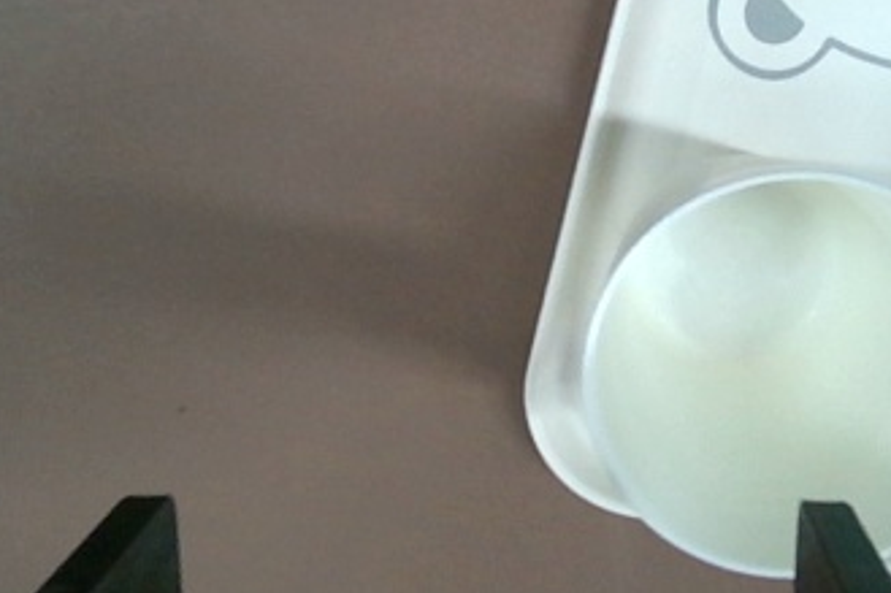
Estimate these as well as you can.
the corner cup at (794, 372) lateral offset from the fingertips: 7.2 cm right.
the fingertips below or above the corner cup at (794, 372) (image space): Below.
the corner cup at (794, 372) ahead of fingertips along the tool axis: 10.3 cm.
